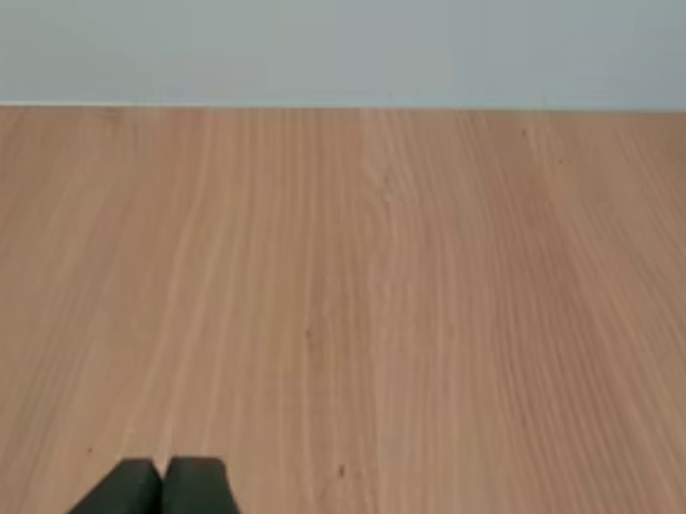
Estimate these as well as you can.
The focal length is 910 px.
What's the z-distance of the point at column 139, row 308 from the camera in cm? A rough figure will do. 35 cm
What's the z-distance of the point at column 292, row 132 from the camera in cm? A rough figure will do. 46 cm
What's the z-distance of the point at column 304, row 376 from the camera in cm? A rough figure will do. 32 cm
What's the z-distance of the point at column 454, row 346 from the camera in cm? A rough figure will do. 33 cm
What's the z-distance of the point at column 177, row 186 from the camera in cm? A rough figure will do. 42 cm
What's the z-distance of the point at column 501, row 423 from the camera in cm? A rough figure will do. 30 cm
Checking: how far is the point at column 426, row 254 from my camera right now in cm? A rough figure will do. 38 cm
